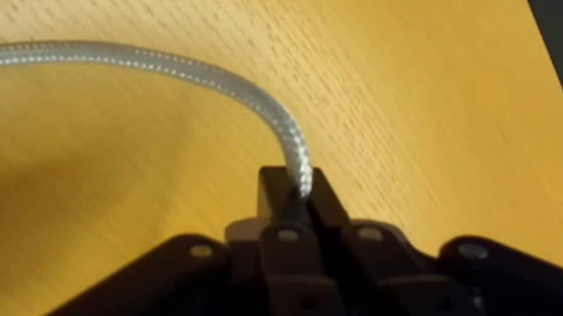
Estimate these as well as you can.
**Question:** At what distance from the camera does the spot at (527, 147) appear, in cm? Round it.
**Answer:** The spot at (527, 147) sits about 39 centimeters away.

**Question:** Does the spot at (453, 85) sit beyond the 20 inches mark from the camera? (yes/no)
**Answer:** no

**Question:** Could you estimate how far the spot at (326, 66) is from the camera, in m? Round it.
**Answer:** 0.29 meters or so.

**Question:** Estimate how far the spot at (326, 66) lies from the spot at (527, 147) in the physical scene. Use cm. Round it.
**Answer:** Estimated: 16 centimeters.

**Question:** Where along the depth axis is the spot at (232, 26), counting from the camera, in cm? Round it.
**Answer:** 26 centimeters or so.

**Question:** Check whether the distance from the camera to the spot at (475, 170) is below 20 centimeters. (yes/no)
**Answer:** no

